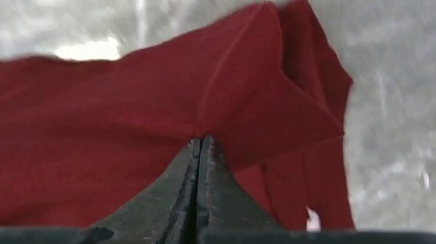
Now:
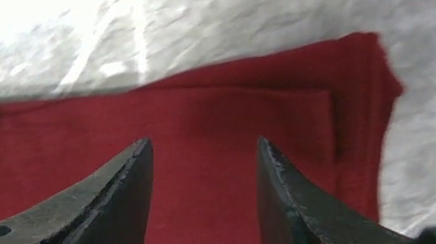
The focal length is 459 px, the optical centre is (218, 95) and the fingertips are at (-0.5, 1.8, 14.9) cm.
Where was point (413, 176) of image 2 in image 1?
[367, 148]
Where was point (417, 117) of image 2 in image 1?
[367, 104]
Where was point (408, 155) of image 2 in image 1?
[363, 131]
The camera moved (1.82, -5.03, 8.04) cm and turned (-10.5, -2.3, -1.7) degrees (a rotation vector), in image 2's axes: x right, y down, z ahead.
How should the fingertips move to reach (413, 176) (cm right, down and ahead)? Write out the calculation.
Match in image 1: (367, 148)
Lens distortion: small
Corrected for the turn = (367, 148) rotated by (10.5, 2.3, 1.7) degrees = (386, 68)
Disparity in y = 68 − 176 = -108 px
Pixels from centre = 68 − 95 = -27 px
Depth = (focal length × move down − pixels from centre × move ahead) ÷ disparity = (459 × (-5.03) − (-27) × 8.04) ÷ (-108) = (-2308.77 − (-217.08)) ÷ (-108) = -2091.69 ÷ (-108) = 19.4 cm
Right of the camera = (x − centre x) × depth ÷ focal length = (413 − 218) × 19.4 ÷ 459 = 8.2 cm
Down from the camera = (y − centre y) × depth ÷ focal length = (176 − 95) × 19.4 ÷ 459 = 3.4 cm
Offset = (right, down, depth) − fingertips = (8.2, 3.4, 19.4) − (-0.5, 1.8, 14.9) = (8.7, 1.6, 4.5) cm
Between the fingers? no
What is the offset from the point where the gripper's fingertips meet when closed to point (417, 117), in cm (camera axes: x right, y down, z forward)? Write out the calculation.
Match in image 1: (367, 104)
Lens distortion: small
Corrected for the turn = (367, 104) rotated by (10.5, 2.3, 1.7) degrees = (391, 24)
Disparity in y = 24 − 117 = -93 px
Pixels from centre = 24 − 95 = -71 px
Depth = (focal length × move down − pixels from centre × move ahead) ÷ disparity = (459 × (-5.03) − (-71) × 8.04) ÷ (-93) = (-2308.77 − (-570.84)) ÷ (-93) = -1737.93 ÷ (-93) = 18.7 cm
Right of the camera = (x − centre x) × depth ÷ focal length = (417 − 218) × 18.7 ÷ 459 = 8.1 cm
Down from the camera = (y − centre y) × depth ÷ focal length = (117 − 95) × 18.7 ÷ 459 = 0.9 cm
Offset = (right, down, depth) − fingertips = (8.1, 0.9, 18.7) − (-0.5, 1.8, 14.9) = (8.6, -0.9, 3.8) cm
Between the fingers? no
